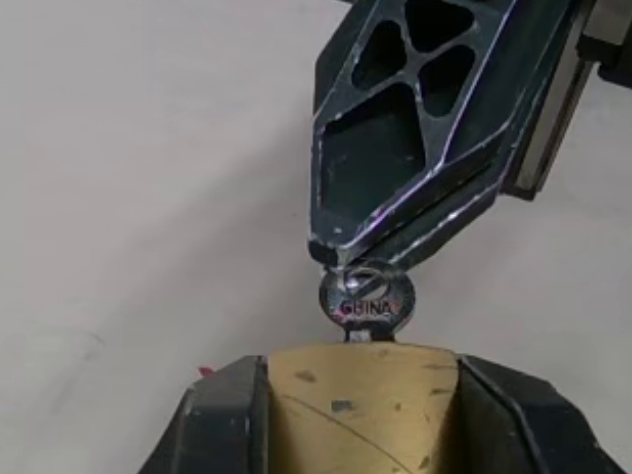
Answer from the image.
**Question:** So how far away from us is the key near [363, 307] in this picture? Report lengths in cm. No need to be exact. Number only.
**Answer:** 10

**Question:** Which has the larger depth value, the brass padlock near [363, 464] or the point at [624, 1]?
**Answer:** point at [624, 1]

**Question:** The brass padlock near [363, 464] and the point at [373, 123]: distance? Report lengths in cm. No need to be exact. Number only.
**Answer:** 4

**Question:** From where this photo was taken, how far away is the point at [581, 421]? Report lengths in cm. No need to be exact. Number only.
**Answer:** 8

